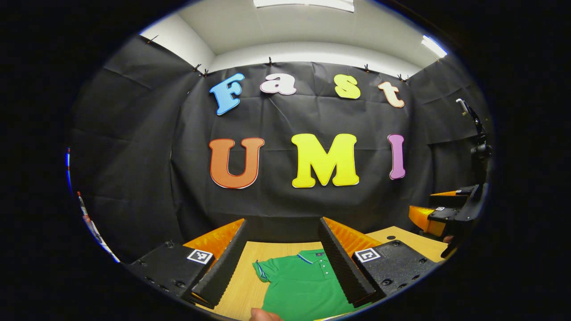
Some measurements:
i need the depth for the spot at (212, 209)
645 millimetres or so.
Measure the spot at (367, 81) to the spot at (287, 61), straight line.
It's about 602 millimetres.
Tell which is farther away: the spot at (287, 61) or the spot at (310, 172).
That's the spot at (287, 61).
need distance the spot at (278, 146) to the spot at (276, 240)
About 556 millimetres apart.
